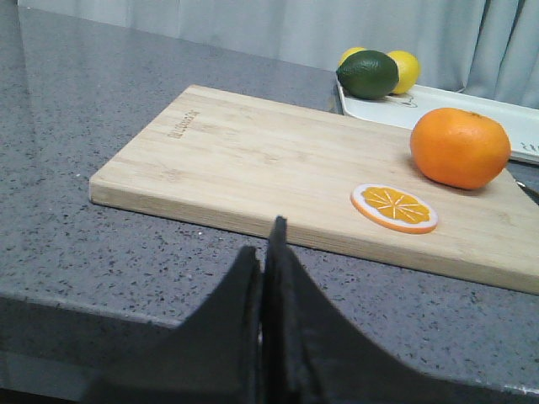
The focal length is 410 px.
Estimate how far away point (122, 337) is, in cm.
18.8
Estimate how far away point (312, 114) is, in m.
0.442
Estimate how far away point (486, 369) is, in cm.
19.7
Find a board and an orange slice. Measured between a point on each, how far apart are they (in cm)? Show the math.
Board: pixel (225, 160), depth ≈ 30.8 cm
Orange slice: pixel (390, 206), depth ≈ 28.1 cm
Offset in the image plane ≈ 12.0 cm
Depth offset = 30.8 - 28.1 = 2.7 cm
Straight-line distance = √(offset in the image plane² + depth offset²) = √(12.0² + 2.7²) = 12.3 cm
